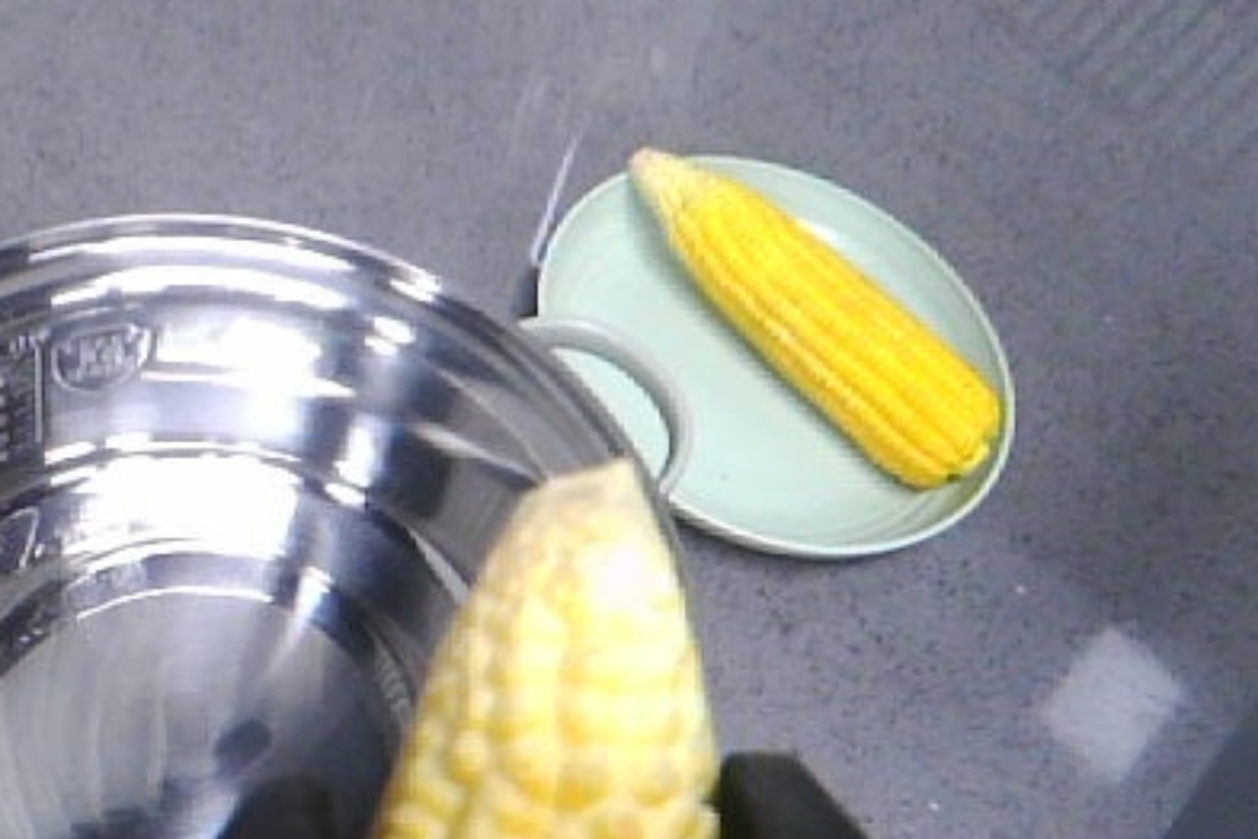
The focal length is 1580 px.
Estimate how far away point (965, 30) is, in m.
0.817
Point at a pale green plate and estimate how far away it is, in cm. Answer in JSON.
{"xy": [773, 478], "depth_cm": 60.9}
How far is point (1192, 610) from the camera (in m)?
0.631
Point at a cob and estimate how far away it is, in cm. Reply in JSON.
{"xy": [859, 357], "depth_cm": 60.4}
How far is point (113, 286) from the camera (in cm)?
43.5
